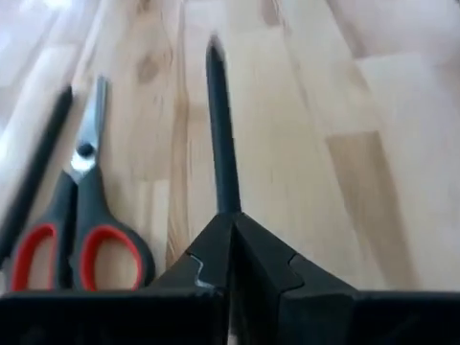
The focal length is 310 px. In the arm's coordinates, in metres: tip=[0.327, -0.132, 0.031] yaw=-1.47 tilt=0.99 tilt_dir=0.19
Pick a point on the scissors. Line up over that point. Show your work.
Scissors: pixel (77, 220)
Spot straight below the gripper: (244, 275)
Error right in the image ~ -0.091 m
Error up in the image ~ 0.033 m
Image right, in the arm's axes = (cos(yaw), sin(yaw)) = (cos(-1.47), sin(-1.47)) = (0.101, -0.995)
Image up, in the arm's axes = (-sin(yaw), cos(yaw)) = (0.995, 0.101)
Move = error right * image right + error up * image up = -0.091 * (0.101, -0.995) + 0.033 * (0.995, 0.101) = (0.024, 0.094) m
New position = tip + move = (0.327, -0.132) + (0.024, 0.094) = (0.351, -0.038) m
Length of the move = sqrt(0.024**2 + 0.094**2) = 0.097 m
Already lined up (within 0.02 m)? 0.097 >= 0.02, so no
